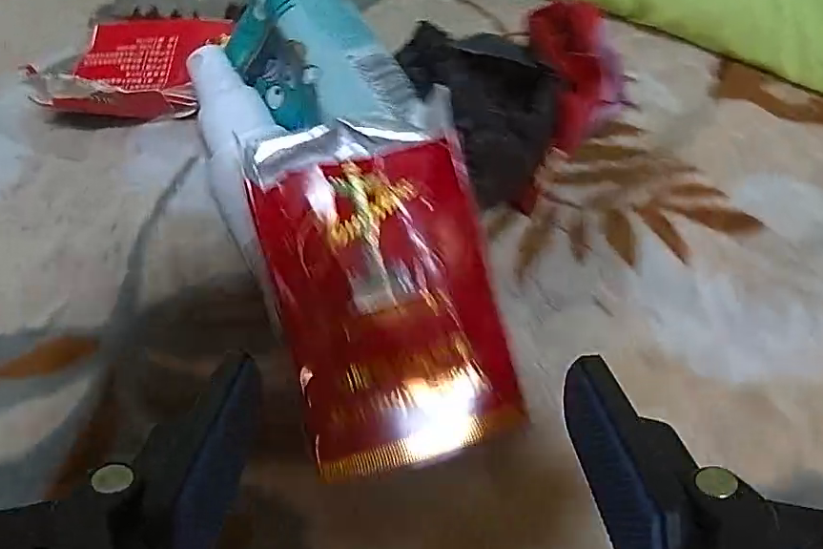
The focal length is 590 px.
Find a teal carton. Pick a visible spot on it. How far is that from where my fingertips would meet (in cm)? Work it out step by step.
Where the fingertips would meet: at (417, 374), depth ≈ 12.9 cm
Teal carton: at (309, 64), depth ≈ 15.3 cm
Ahead = object depth - fingertip depth = 15.3 - 12.9 = 2.4 cm
Right of the fingertips ≈ -2.9 cm
Down from the fingertips ≈ -7.6 cm
Total distance = sqrt(ahead^2 + right^2 + down^2) = sqrt(2.4^2 + (-2.9)^2 + (-7.6)^2) = 8.5 cm
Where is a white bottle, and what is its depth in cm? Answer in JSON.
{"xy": [223, 116], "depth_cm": 16.5}
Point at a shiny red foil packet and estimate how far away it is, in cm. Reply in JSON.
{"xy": [390, 298], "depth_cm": 12.7}
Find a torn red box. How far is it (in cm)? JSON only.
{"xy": [128, 73], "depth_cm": 21.1}
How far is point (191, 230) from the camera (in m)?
0.175
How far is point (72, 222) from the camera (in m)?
0.175
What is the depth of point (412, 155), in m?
0.133
